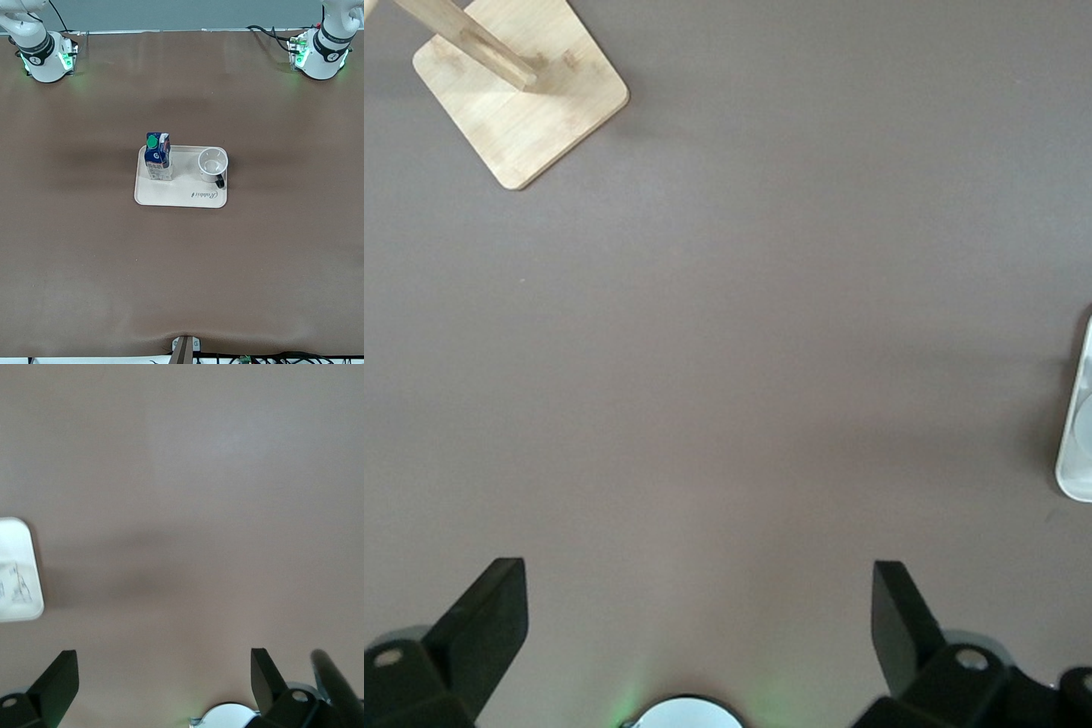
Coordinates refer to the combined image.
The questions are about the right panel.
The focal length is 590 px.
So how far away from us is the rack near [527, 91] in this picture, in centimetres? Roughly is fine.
Approx. 59 cm

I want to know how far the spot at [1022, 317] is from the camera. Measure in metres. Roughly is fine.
Approx. 0.60 m

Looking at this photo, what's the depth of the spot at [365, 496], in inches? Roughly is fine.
Approx. 27 in

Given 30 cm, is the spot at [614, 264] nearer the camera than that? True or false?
False

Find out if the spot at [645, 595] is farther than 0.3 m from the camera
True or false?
True

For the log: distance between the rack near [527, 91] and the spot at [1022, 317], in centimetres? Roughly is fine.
Approx. 55 cm

